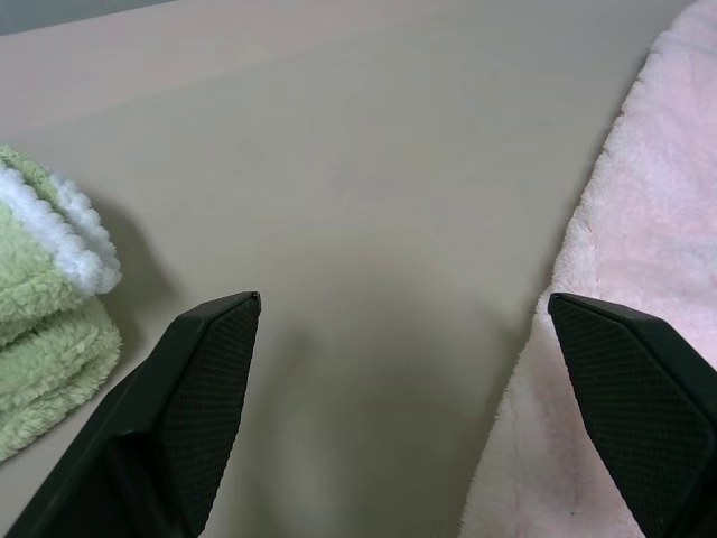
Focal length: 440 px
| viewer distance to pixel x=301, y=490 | 11.5 centimetres |
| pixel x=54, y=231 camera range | 11.5 centimetres |
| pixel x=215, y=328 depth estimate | 7.7 centimetres |
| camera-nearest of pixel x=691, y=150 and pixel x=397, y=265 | pixel x=397, y=265 |
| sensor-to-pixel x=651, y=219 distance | 17.7 centimetres |
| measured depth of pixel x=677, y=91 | 24.2 centimetres |
